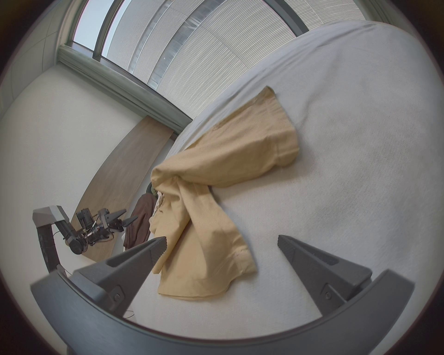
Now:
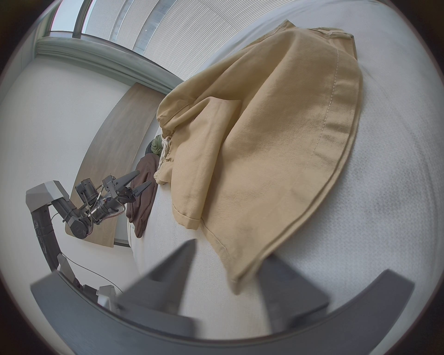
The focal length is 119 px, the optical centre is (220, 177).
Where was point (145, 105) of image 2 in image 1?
[153, 138]
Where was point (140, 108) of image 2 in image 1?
[148, 141]
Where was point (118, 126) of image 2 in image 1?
[127, 156]
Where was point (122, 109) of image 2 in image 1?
[132, 140]
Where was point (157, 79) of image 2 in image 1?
[167, 115]
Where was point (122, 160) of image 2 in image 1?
[126, 188]
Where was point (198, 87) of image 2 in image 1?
[176, 175]
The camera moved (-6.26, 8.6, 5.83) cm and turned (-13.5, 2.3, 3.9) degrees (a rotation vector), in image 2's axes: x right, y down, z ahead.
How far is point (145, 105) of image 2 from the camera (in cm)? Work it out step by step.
Match in image 1: (153, 138)
Lens distortion: too large to triangulate
Depth: about 94.0 cm
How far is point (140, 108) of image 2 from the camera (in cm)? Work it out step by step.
Match in image 1: (148, 141)
Lens distortion: too large to triangulate
Depth: about 90.6 cm
